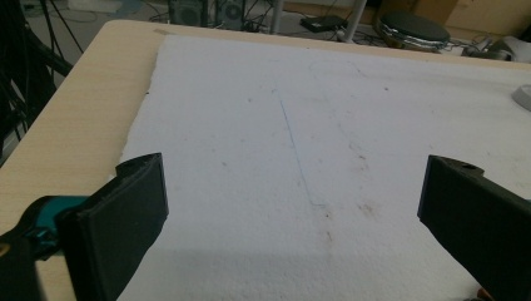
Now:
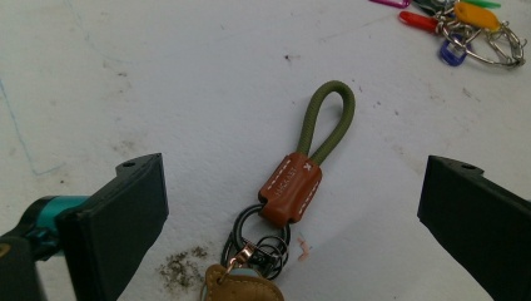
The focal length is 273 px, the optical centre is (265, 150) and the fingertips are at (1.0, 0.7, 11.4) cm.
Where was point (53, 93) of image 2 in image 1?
[320, 154]
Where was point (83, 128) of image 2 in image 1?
[338, 185]
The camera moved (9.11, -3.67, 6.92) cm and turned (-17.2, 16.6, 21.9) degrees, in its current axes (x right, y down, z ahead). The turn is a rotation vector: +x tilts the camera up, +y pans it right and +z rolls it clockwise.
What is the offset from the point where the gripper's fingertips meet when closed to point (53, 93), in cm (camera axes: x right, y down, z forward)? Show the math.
Same point in image 1: (320, 154)
Lens distortion: small
Without the rotation = (320, 154) rotated by (17.2, -16.6, -21.9) degrees = (223, 65)
Shift in x = 223 - 53 = 170 px
Pixels from centre = 223 - 265 = -42 px
Depth = (focal length × move right - pixels from centre × move ahead) / shift = (273 × 9.11 - (-42) × 6.92) / 170 = (2487.03 - (-290.64)) / 170 = 2777.67 / 170 = 16.3 cm
Right of the camera ≈ -12.8 cm
Down from the camera ≈ -3.5 cm
Offset = (right, down, depth) - fingertips = (-12.8, -3.5, 16.3) - (1.0, 0.7, 11.4) = (-13.8, -4.2, 4.9) cm
Would the fingertips close on that exact spot? no
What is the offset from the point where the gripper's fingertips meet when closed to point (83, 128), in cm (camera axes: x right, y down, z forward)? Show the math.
Same point in image 1: (338, 185)
Lens distortion: small
Without the rotation = (338, 185) rotated by (17.2, -16.6, -21.9) degrees = (251, 90)
Shift in x = 251 - 83 = 168 px
Pixels from centre = 251 - 265 = -14 px
Depth = (focal length × move right - pixels from centre × move ahead) / shift = (273 × 9.11 - (-14) × 6.92) / 168 = (2487.03 - (-96.88)) / 168 = 2583.91 / 168 = 15.4 cm
Right of the camera = (x - centre x) × depth / focal length = (83 - 265) × 15.4 / 273 = -10.3 cm
Down from the camera = (y - centre y) × depth / focal length = (128 - 150) × 15.4 / 273 = -1.2 cm
Offset = (right, down, depth) - fingertips = (-10.3, -1.2, 15.4) - (1.0, 0.7, 11.4) = (-11.3, -1.9, 4.0) cm
Would the fingertips close on that exact spot? no
